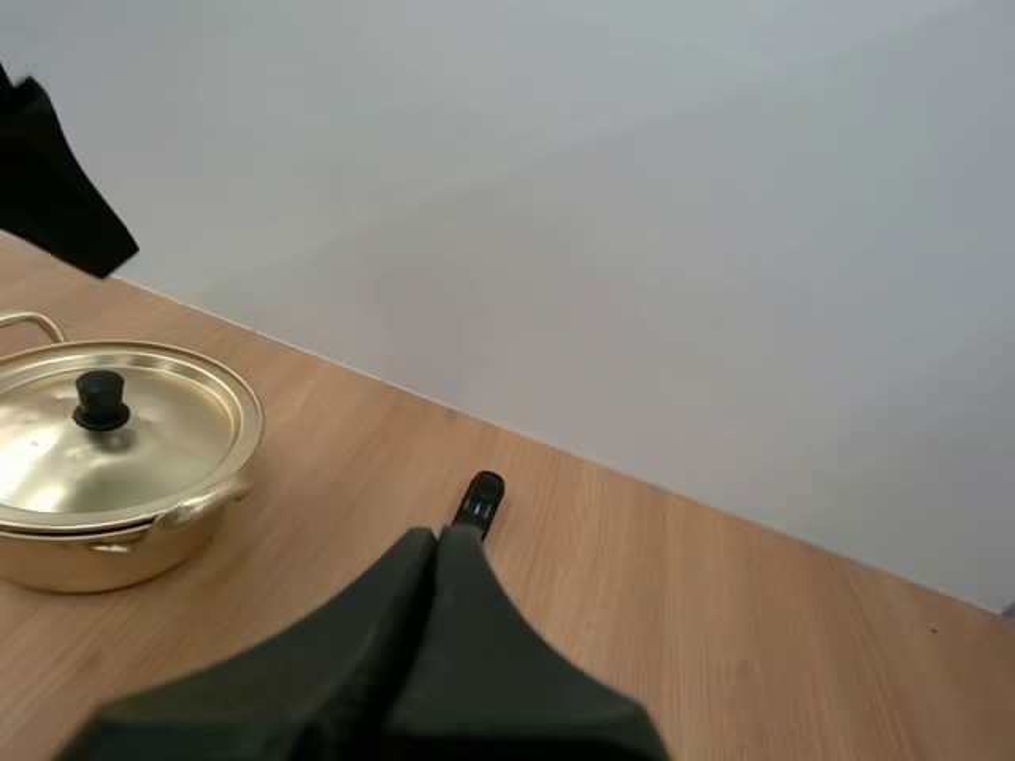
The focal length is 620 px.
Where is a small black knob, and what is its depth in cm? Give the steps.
Pixel: (100, 411)
Edge pixels: (101, 370), (101, 430)
Span in pixels = 430 - 370 = 60 px
True span ≈ 3.4 cm
Depth = focal length * true span / span in pixels = 620 * 3.4 / 60 = 35.1 cm
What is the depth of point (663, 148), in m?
0.43
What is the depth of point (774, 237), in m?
0.44
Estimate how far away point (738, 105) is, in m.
0.41
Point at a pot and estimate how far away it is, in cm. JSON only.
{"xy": [132, 436], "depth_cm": 34.2}
